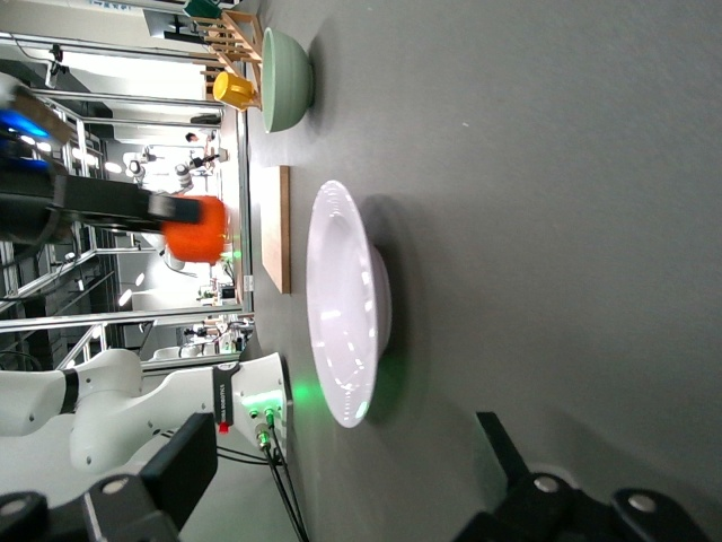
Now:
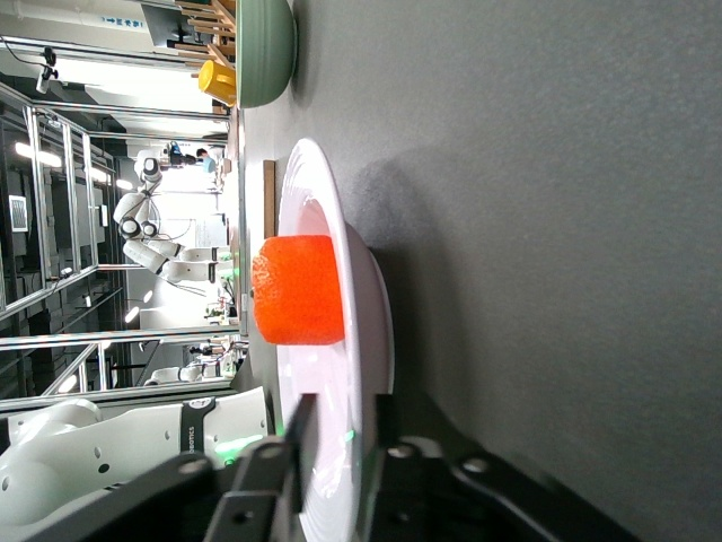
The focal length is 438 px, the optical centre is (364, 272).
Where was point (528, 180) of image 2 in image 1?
[449, 221]
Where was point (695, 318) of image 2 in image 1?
[492, 277]
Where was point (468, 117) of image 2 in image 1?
[427, 186]
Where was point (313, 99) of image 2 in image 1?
[329, 134]
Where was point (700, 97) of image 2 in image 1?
[492, 205]
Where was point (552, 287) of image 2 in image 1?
[457, 267]
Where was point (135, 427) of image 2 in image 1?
[176, 385]
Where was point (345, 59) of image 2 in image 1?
[357, 119]
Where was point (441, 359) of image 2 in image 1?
[415, 304]
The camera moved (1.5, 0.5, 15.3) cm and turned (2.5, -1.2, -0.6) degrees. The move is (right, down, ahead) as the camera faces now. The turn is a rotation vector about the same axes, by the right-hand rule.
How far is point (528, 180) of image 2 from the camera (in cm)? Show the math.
Match in image 1: (449, 221)
Lens distortion: small
Without the rotation = (449, 221) rotated by (-2.5, 1.2, 0.6) degrees = (459, 241)
Disparity in x = 459 - 528 = -69 px
Pixels from centre = 459 - 364 = 95 px
Depth = (focal length × move right - pixels from centre × move ahead) / disparity = (438 × 1.5 - 95 × 15.3) / (-69) = (657 - 1453.5) / (-69) = -796.5 / (-69) = 11.5 cm
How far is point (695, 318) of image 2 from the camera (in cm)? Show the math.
Match in image 1: (492, 277)
Lens distortion: small
Without the rotation = (492, 277) rotated by (-2.5, 1.2, 0.6) degrees = (502, 298)
Disparity in x = 502 - 695 = -193 px
Pixels from centre = 502 - 364 = 138 px
Depth = (focal length × move right - pixels from centre × move ahead) / disparity = (438 × 1.5 - 138 × 15.3) / (-193) = (657 - 2111.4) / (-193) = -1454.4 / (-193) = 7.5 cm
